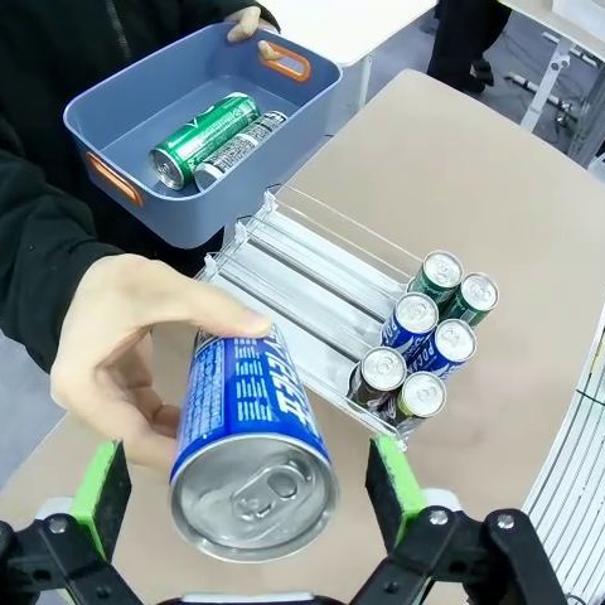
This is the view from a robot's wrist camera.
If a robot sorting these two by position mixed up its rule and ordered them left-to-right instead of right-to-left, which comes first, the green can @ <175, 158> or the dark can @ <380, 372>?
the green can

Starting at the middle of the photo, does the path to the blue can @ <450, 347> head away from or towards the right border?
towards

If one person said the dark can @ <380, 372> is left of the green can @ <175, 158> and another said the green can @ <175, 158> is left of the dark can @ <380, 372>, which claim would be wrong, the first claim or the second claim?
the first claim

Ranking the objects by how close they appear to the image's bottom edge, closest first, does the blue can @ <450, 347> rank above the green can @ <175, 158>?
yes

